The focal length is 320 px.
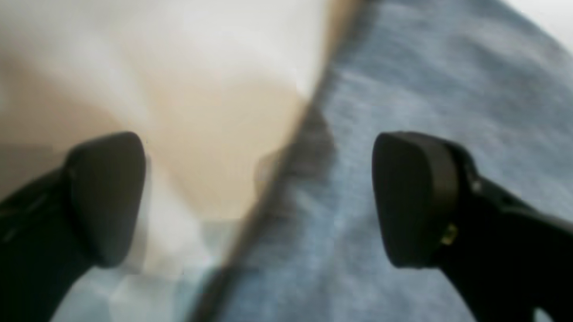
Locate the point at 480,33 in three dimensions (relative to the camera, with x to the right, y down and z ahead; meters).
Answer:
(0.103, -0.068, 0.178)

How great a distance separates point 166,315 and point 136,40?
0.123 meters

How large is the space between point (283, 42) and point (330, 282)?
11.7cm

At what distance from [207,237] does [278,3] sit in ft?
0.384

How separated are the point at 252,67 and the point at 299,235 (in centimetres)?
8.2

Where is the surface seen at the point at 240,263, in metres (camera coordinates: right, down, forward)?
(-0.021, 0.046, 0.141)

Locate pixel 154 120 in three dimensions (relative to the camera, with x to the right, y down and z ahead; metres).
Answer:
(-0.060, -0.018, 0.140)

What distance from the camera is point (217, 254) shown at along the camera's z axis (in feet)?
0.459

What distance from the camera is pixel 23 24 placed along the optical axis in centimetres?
13.1

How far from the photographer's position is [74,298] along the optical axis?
4.97 inches

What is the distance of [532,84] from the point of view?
0.182 m

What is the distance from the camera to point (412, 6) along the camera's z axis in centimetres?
17.0

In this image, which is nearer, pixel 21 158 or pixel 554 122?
pixel 21 158

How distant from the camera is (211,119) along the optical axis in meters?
0.146

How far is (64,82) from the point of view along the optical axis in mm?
133

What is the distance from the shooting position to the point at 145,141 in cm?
13.8

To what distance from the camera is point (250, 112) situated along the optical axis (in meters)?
0.150

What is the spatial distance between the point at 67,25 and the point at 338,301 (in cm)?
17.5

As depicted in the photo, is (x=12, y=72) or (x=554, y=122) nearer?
(x=12, y=72)

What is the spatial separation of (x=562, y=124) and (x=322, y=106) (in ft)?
0.446

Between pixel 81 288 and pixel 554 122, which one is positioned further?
pixel 554 122
